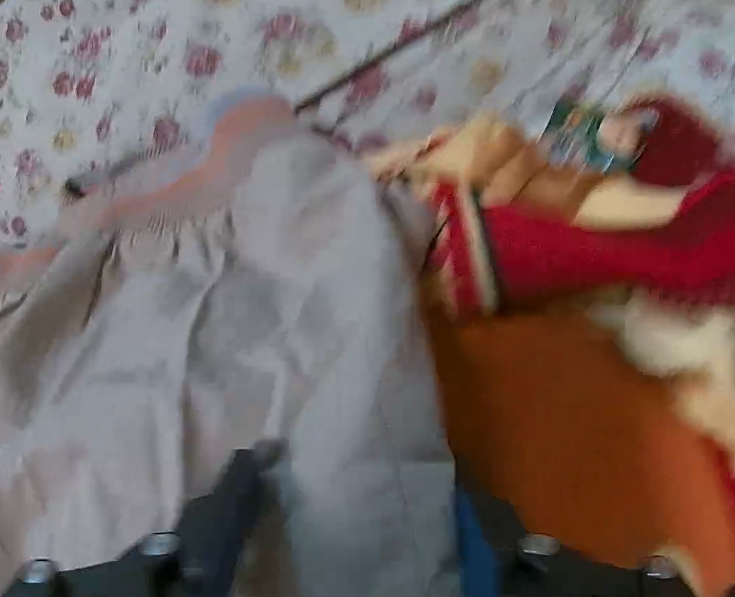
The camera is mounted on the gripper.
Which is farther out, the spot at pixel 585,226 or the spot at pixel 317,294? The spot at pixel 585,226
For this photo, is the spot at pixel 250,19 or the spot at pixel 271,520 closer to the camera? The spot at pixel 271,520
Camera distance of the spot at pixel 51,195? 299 millimetres
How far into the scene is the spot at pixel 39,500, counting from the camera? 106 millimetres
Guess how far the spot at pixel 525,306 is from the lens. 177 millimetres
